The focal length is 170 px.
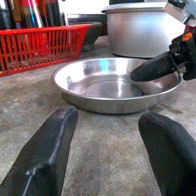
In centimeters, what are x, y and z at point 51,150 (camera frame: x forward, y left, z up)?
(6.1, 1.7, -1.9)

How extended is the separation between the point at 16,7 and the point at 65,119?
369 mm

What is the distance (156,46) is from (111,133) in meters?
0.319

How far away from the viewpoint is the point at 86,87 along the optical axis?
0.871ft

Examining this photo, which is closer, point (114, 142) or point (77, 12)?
point (114, 142)

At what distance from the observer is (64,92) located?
7.33 inches

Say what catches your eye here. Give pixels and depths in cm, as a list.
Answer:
- dish [107, 81]: 28.4 cm

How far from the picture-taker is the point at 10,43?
312 millimetres

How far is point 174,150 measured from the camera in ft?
0.217

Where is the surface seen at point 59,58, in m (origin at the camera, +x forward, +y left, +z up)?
(0.411, 0.096, 0.098)

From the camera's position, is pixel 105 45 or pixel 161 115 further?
pixel 105 45

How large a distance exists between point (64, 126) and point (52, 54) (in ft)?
1.143

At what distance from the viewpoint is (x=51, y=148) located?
62mm

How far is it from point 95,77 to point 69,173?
193mm

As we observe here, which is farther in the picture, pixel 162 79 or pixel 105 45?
pixel 105 45

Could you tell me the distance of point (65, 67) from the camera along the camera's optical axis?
0.264 metres

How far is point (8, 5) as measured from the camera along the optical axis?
0.337 m

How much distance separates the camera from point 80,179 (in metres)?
0.118
